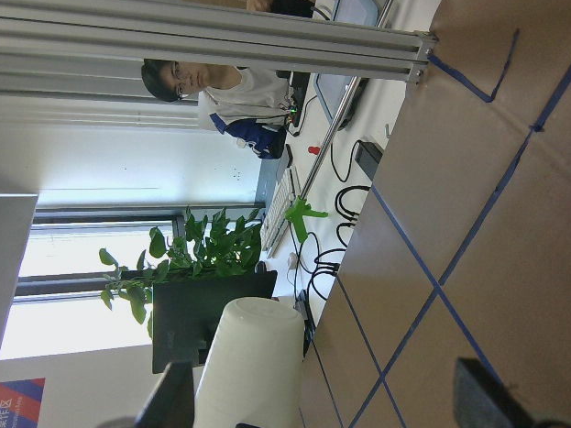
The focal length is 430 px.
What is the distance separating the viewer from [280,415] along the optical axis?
0.291m

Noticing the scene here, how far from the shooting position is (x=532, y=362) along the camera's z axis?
0.451 m

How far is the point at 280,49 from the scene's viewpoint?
529mm

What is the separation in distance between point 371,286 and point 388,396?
18.8 centimetres

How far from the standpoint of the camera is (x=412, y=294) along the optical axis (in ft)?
2.147

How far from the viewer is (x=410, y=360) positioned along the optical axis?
0.667 m

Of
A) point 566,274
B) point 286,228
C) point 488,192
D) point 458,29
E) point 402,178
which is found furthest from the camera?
point 286,228

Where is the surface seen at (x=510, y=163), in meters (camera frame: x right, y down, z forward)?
(0.250, -0.056, 0.470)

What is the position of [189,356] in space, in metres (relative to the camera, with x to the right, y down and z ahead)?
(-0.289, 0.430, 1.283)

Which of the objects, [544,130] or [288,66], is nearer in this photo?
[544,130]

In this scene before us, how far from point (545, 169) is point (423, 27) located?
0.409 metres

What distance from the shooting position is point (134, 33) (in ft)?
1.564

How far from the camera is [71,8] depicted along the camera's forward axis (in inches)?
17.68

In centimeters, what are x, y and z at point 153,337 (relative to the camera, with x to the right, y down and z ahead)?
(-36.3, 34.0, 117.5)

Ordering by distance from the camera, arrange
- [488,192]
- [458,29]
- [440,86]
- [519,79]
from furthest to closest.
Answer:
[440,86] → [458,29] → [488,192] → [519,79]

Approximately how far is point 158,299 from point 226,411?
0.828 metres

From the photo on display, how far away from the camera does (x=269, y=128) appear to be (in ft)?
5.782

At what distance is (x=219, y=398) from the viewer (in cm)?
29.4

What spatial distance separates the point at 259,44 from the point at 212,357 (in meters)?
0.374

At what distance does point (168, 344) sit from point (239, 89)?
3.088ft

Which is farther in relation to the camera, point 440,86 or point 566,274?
point 440,86

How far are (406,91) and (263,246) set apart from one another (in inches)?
42.25

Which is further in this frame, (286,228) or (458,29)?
(286,228)
